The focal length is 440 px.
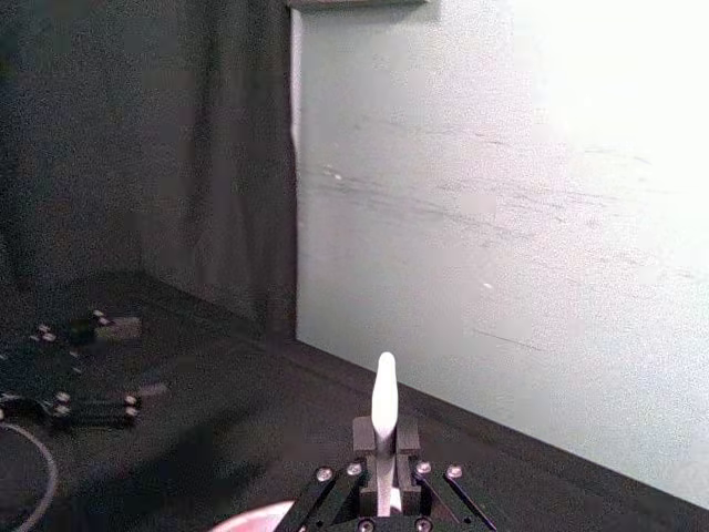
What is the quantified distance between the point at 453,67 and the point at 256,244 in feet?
1.692

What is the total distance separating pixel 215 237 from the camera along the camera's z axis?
2.963 ft

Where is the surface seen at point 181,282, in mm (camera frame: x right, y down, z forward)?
(-355, 31, 895)

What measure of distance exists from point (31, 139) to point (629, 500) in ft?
2.870

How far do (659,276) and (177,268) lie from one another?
0.840 metres

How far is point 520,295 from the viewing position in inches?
29.23

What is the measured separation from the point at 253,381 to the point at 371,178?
0.468m

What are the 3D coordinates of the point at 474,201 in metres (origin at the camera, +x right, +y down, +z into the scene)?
(0.205, -0.112, 0.741)

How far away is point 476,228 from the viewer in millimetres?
752

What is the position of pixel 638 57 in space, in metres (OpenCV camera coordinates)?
(0.377, -0.278, 0.573)

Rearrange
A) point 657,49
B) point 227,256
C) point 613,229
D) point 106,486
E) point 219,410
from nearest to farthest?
point 106,486
point 219,410
point 657,49
point 613,229
point 227,256

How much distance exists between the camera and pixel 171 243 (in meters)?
0.860

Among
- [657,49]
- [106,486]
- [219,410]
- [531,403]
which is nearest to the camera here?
[106,486]

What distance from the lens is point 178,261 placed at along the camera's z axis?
880mm

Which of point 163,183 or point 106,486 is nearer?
point 106,486

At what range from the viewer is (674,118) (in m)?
0.571

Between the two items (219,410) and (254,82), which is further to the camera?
(254,82)

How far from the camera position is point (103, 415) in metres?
0.303

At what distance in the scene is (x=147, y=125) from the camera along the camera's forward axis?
75.4cm

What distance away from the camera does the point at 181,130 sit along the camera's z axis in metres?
0.789

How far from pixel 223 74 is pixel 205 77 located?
33mm

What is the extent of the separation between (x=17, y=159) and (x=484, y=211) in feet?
2.406

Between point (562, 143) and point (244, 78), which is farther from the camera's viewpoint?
point (244, 78)
